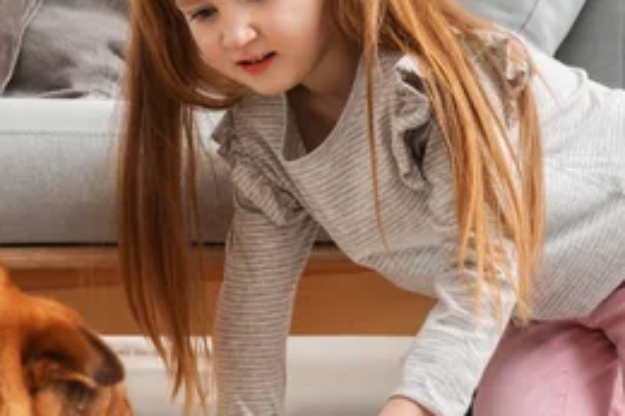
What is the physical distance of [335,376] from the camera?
3.81 metres

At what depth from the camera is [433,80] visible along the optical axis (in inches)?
71.7

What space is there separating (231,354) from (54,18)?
1.02 meters

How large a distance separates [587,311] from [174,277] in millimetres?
584

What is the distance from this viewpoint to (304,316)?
2.44 m

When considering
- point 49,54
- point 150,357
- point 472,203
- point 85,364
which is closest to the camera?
point 85,364

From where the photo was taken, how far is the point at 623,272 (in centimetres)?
208

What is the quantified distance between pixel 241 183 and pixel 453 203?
0.38 m

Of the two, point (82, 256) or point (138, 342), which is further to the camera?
point (138, 342)

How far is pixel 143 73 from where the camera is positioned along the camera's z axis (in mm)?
2050

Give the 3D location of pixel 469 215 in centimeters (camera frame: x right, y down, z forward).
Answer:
(19, 1, 178)

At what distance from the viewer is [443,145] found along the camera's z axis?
1870 mm

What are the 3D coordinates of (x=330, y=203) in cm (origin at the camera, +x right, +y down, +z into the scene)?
(2, -1, 201)

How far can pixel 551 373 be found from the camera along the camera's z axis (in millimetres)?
2145

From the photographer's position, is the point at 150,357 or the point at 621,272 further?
the point at 150,357

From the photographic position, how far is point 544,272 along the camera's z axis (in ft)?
6.67

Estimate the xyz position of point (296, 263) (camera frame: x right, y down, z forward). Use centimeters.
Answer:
(-2, 8, 215)

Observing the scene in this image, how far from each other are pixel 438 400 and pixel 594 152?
50 centimetres

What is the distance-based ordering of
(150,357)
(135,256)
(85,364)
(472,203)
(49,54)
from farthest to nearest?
(150,357)
(49,54)
(135,256)
(472,203)
(85,364)

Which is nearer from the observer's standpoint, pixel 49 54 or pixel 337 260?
pixel 337 260

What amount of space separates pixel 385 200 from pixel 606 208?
0.31 m

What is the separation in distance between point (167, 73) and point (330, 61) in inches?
8.9

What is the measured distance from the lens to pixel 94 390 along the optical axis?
127cm
